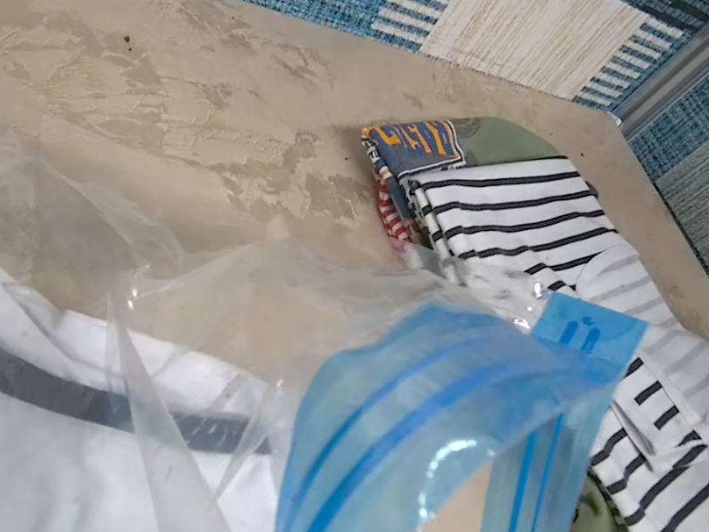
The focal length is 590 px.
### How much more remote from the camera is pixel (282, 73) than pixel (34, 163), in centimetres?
18.0 centimetres

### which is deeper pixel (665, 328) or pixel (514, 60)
pixel (514, 60)

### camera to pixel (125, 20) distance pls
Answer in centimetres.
41.5 centimetres

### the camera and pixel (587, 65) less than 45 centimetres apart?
no

